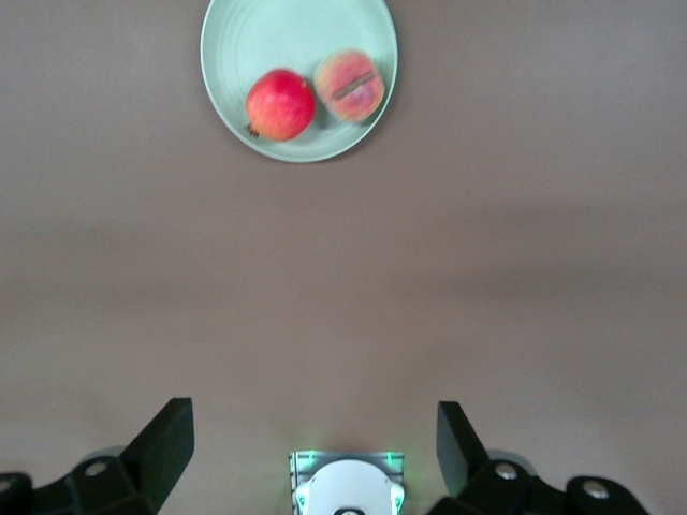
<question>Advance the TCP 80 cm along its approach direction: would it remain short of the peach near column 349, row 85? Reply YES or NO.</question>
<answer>NO</answer>
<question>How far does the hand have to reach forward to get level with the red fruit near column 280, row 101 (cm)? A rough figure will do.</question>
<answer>About 31 cm, forward only.</answer>
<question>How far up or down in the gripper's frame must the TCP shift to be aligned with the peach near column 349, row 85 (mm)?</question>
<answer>The gripper's vertical error to the peach near column 349, row 85, expressed in its own frame, is 213 mm up.</answer>
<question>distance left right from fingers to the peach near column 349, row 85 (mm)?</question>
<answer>Around 17 mm to the right.</answer>
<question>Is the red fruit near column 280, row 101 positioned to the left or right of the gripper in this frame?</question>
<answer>It's left for the red fruit near column 280, row 101.</answer>
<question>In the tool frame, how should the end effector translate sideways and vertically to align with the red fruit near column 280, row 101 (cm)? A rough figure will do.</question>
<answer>The gripper should go 6 cm to the left and 20 cm up.</answer>
